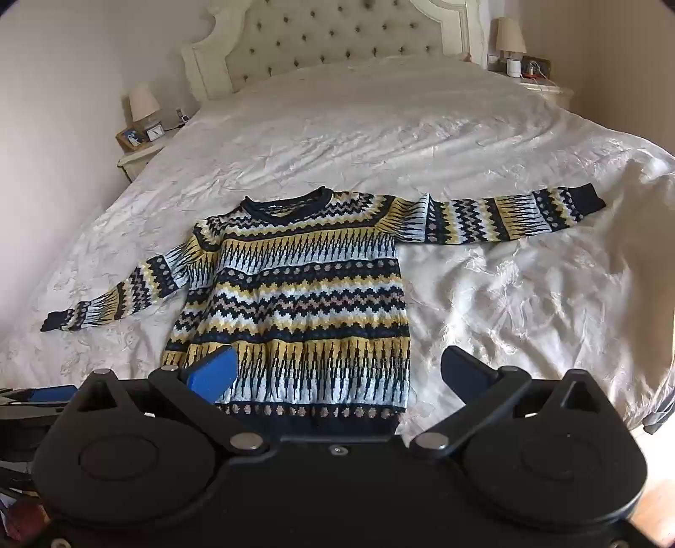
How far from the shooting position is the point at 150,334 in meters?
0.444

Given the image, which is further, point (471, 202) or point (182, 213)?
point (182, 213)

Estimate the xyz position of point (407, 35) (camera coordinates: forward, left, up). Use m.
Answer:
(1.347, -0.360, 1.371)

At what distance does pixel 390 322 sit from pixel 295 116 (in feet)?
3.181

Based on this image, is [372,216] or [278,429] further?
[372,216]

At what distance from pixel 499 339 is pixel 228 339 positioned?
358mm

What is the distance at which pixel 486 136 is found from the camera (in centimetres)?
73.2

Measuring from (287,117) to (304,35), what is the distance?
2.591 feet

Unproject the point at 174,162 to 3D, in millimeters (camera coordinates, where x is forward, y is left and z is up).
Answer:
(966, 617, 425)

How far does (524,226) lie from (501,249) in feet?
0.244

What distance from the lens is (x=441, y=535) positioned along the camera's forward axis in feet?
0.111

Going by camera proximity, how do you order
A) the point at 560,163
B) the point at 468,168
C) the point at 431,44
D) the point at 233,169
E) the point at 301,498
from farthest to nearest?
1. the point at 431,44
2. the point at 233,169
3. the point at 468,168
4. the point at 560,163
5. the point at 301,498

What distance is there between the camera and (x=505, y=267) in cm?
42.6

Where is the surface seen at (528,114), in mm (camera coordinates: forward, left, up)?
(816, -627, 557)

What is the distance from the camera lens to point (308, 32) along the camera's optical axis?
1335 mm

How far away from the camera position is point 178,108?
1605mm

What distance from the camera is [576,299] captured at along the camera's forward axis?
13.58 inches

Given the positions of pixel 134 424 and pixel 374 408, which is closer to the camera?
pixel 134 424

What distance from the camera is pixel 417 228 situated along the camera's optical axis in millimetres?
507

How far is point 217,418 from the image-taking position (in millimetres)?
62

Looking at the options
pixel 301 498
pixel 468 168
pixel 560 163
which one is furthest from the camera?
pixel 468 168

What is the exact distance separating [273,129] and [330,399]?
974mm

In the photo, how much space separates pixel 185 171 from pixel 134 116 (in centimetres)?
110.6
